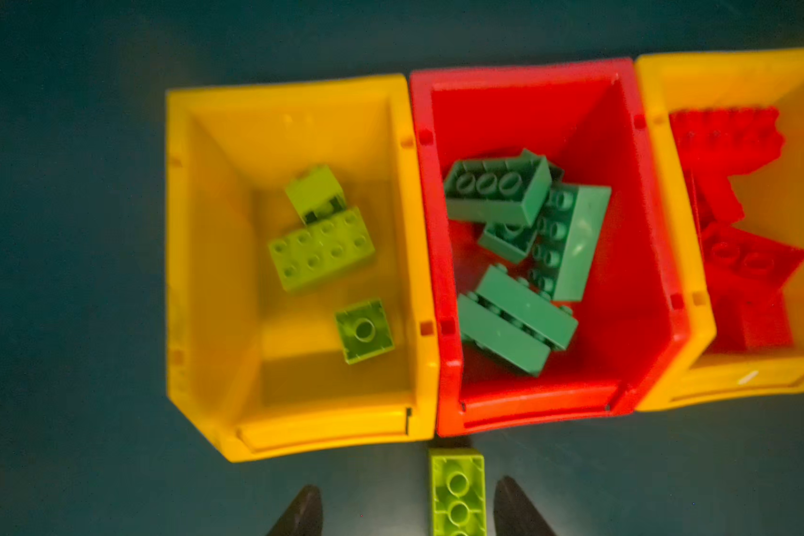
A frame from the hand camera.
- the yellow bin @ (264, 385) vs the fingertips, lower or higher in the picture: higher
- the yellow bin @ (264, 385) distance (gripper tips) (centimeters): 15.2
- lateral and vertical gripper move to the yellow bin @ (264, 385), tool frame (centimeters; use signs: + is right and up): -9.4, -5.9
